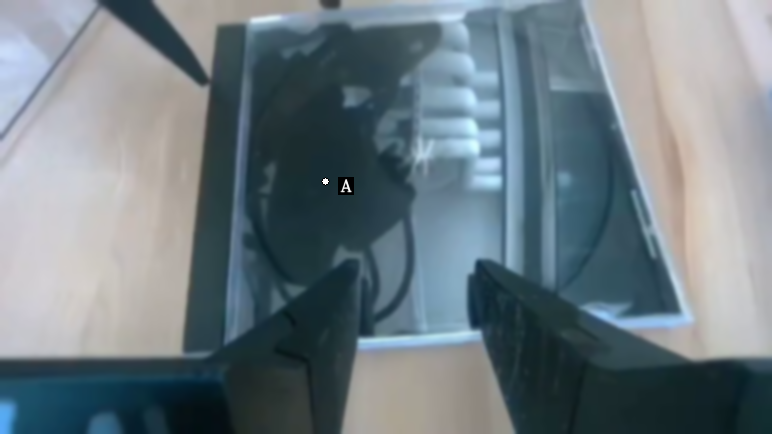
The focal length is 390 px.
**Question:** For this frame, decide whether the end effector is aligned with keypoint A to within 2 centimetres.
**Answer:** no

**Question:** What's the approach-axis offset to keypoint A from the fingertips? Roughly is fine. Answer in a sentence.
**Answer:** Measured along the approach axis, the fingertips are short of keypoint A by 3 centimetres.

